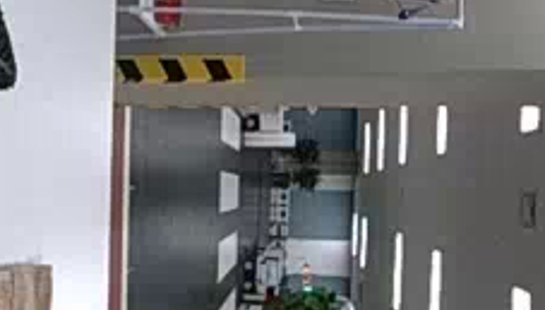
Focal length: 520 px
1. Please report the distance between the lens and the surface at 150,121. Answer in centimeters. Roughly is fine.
365
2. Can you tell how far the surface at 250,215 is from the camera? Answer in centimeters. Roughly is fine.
1011
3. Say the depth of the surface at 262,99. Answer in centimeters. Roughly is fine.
264
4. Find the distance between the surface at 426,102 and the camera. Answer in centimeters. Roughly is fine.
268
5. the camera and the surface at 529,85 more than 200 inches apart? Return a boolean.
false
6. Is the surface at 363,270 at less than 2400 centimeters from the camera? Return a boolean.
true
